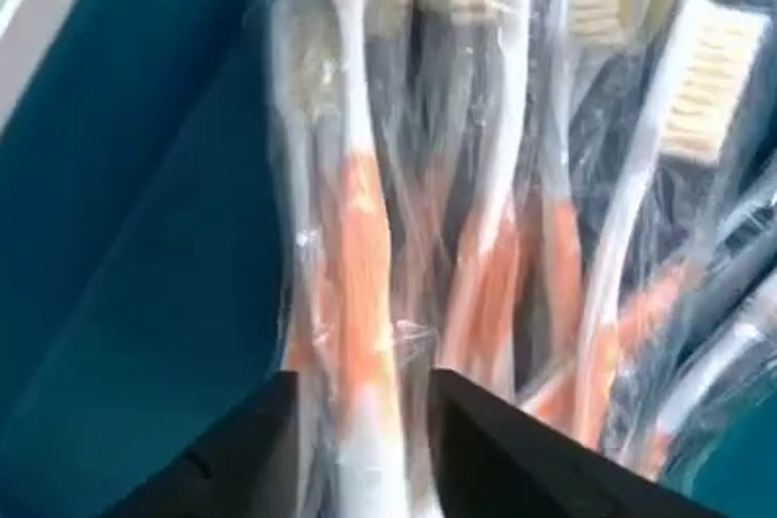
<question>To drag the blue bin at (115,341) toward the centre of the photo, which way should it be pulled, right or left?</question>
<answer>right</answer>
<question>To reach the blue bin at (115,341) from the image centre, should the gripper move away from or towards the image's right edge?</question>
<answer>away from</answer>
